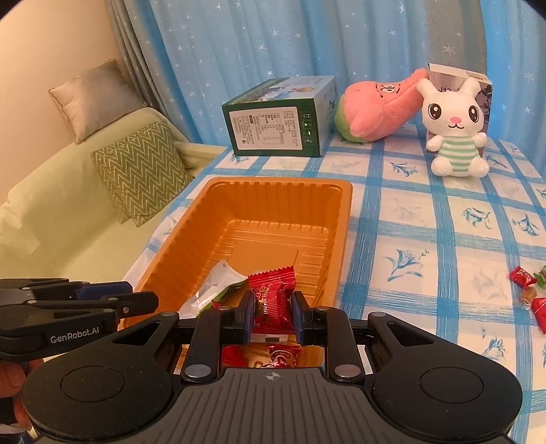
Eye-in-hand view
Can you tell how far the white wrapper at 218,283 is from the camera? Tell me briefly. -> Around 11.5 in.
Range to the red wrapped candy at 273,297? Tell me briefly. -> About 5.3 in from the camera.
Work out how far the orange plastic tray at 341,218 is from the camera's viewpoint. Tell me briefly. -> I'd estimate 10.9 in.
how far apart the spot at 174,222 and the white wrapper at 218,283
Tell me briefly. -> Estimated: 7.5 in.
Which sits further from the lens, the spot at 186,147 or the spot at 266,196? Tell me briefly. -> That would be the spot at 186,147.
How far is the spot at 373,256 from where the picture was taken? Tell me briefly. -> Around 12.1 in.
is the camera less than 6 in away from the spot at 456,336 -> no
